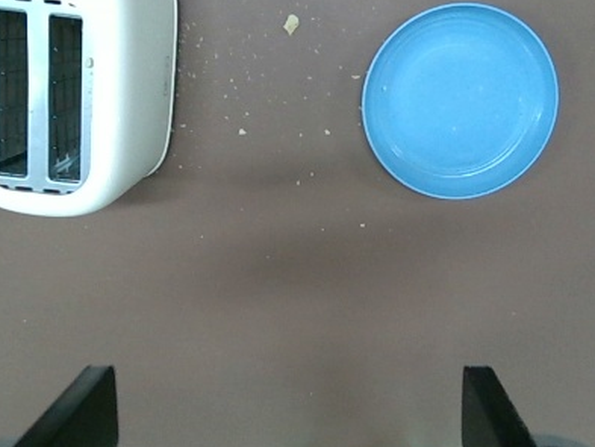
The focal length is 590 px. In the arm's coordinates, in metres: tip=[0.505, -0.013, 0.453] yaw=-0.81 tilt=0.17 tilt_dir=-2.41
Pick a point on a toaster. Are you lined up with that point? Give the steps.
Toaster: at (59, 78)
Where the gripper would land: (320, 104)
Offset right in the image: about -0.203 m
Offset up in the image: about 0.049 m
Image right, in the arm's axes = (cos(yaw), sin(yaw)) = (cos(-0.81), sin(-0.81)) = (0.689, -0.724)
Image up, in the arm's axes = (-sin(yaw), cos(yaw)) = (0.724, 0.689)
Move = offset right * image right + offset up * image up = -0.203 * (0.689, -0.724) + 0.049 * (0.724, 0.689) = (-0.104, 0.181) m
Goal = tip + move = (0.505, -0.013) + (-0.104, 0.181) = (0.401, 0.168) m
Length of the move = sqrt((-0.104)^2 + 0.181^2) = 0.209 m
Lined up (within 0.02 m)? 0.209 >= 0.02, so no
